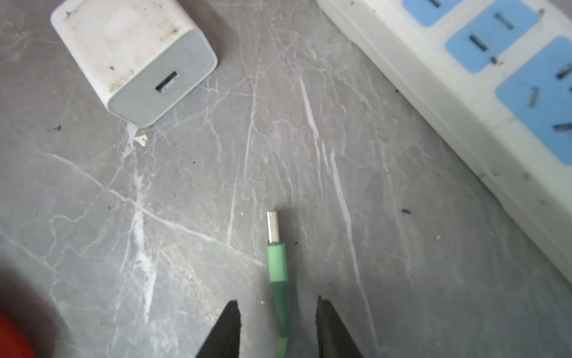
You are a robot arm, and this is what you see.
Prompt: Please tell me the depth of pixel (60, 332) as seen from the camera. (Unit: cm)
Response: 12.4

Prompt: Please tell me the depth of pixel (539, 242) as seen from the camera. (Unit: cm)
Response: 10.7

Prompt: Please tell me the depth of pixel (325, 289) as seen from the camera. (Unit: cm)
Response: 11.6

